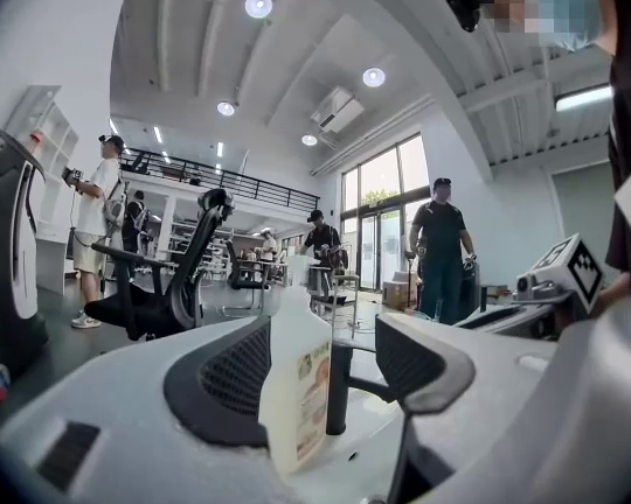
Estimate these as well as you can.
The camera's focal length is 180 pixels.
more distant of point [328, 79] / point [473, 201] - point [328, 79]
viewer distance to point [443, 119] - 2.83 meters
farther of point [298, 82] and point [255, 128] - point [255, 128]
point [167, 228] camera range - 4.44 meters
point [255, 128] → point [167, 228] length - 4.56 meters
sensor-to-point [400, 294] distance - 3.31 meters
